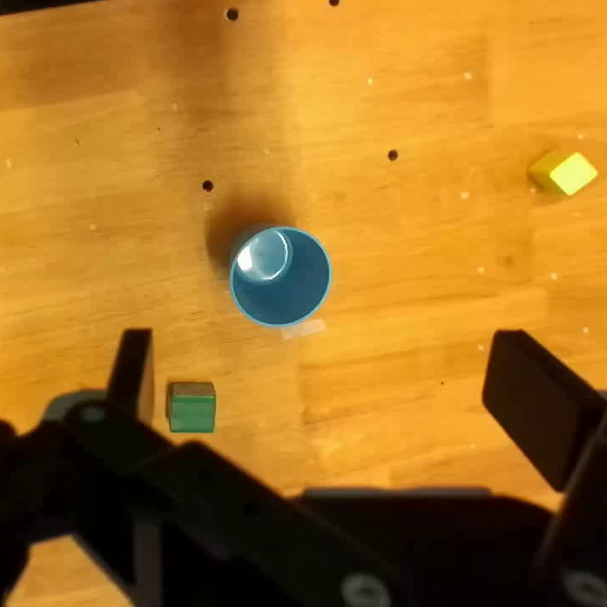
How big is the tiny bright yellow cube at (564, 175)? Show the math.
Actual size ≈ 4.6 cm
Edges: (546, 152), (578, 192)
Size in the image = √((578 - 546)² + (192 - 152)²) = 51 px
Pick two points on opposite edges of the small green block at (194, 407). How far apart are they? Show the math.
Actual size ≈ 4.8 cm
Edges: (166, 407), (216, 407)
Size in the image = 216 - 166 = 50 px
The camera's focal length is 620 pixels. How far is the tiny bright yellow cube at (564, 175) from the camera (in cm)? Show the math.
Distance from the camera = focal length · actual size / size in the image = 620 · 4.6 / 51 = 55.9 cm
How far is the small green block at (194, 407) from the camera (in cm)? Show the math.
Distance from the camera = focal length · actual size / size in the image = 620 · 4.8 / 50 = 59.5 cm
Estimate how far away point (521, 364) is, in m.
0.145
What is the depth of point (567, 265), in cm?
61.5
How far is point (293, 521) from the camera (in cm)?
8.1
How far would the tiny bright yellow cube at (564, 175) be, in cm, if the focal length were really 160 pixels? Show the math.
Distance from the camera = focal length · actual size / size in the image = 160 · 4.6 / 51 = 14.4 cm
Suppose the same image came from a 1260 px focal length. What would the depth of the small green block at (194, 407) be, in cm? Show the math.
Distance from the camera = focal length · actual size / size in the image = 1260 · 4.8 / 50 = 121.0 cm
